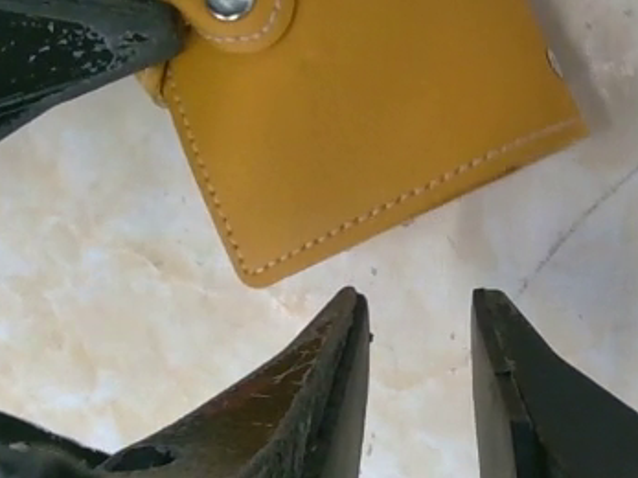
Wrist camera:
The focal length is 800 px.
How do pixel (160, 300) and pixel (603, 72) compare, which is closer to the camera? pixel (603, 72)
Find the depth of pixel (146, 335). about 238 millimeters
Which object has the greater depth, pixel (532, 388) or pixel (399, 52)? pixel (399, 52)
